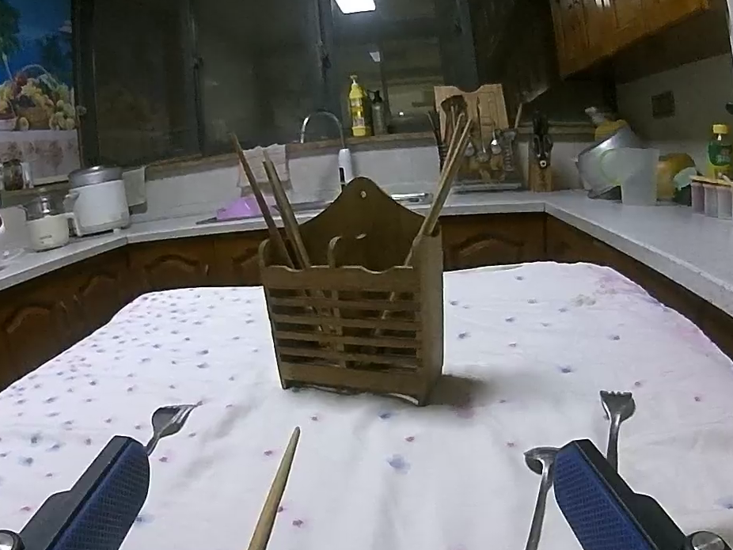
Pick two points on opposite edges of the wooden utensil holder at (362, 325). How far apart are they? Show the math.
Real size: about 18.8 cm
Edges: (351, 182), (351, 390)
Size in pixels = 390 - 182 = 208 px
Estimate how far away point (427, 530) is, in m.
0.247
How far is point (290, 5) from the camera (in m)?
1.988
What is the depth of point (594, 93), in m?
1.818
